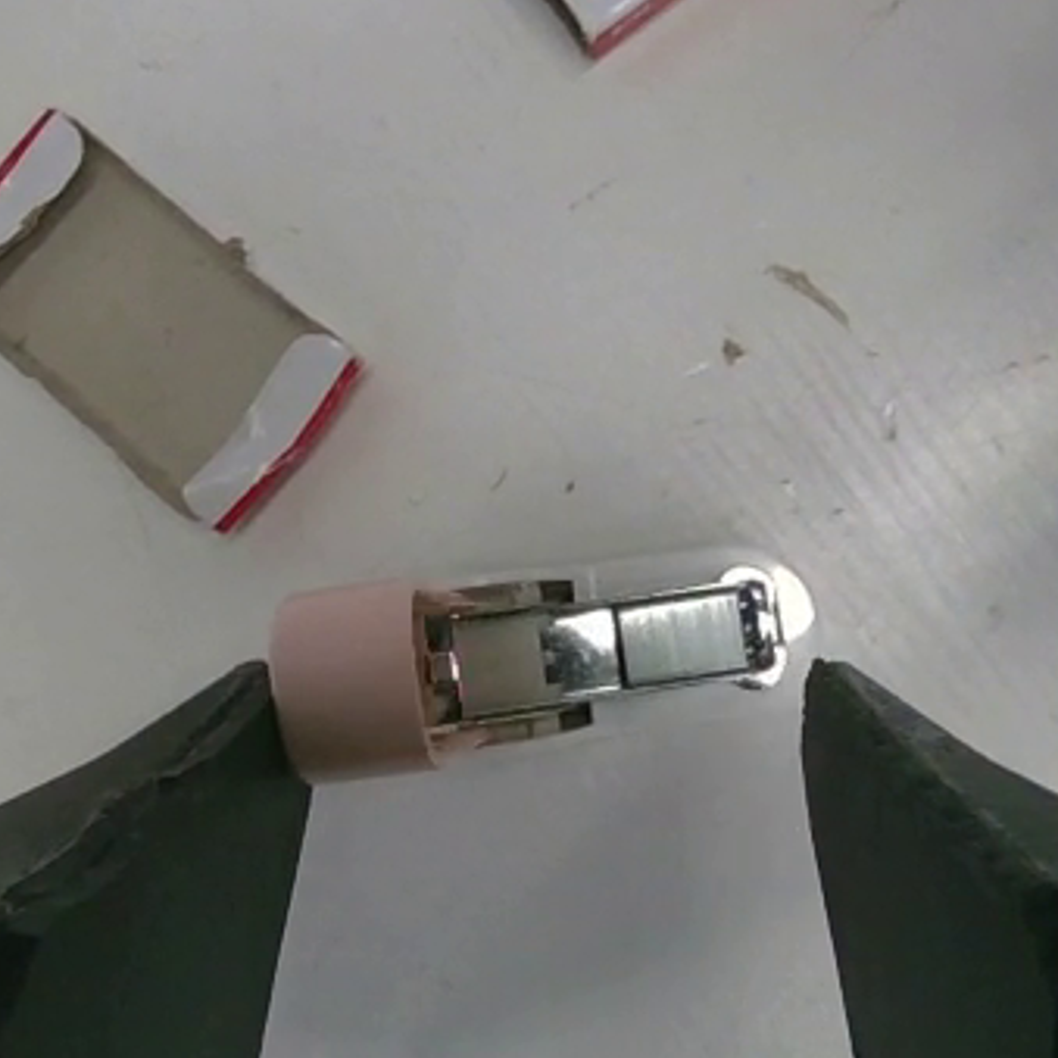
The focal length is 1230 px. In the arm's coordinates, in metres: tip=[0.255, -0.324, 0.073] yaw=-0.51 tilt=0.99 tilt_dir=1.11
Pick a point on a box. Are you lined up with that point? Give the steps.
Box: pixel (145, 323)
Going straight down, the gripper lands at: (573, 687)
Error right in the picture: about -0.076 m
Error up in the picture: about 0.063 m
Picture right, in the arm's axes = (cos(yaw), sin(yaw)) = (cos(-0.51), sin(-0.51)) = (0.873, -0.488)
Picture up, in the arm's axes = (-sin(yaw), cos(yaw)) = (0.488, 0.873)
Move = error right * picture right + error up * picture up = -0.076 * (0.873, -0.488) + 0.063 * (0.488, 0.873) = (-0.036, 0.092) m
New position = tip + move = (0.255, -0.324) + (-0.036, 0.092) = (0.219, -0.232) m
Distance to move = sqrt((-0.036)^2 + 0.092^2) = 0.099 m
Lined up (within 0.02 m)? 0.099 >= 0.02, so no
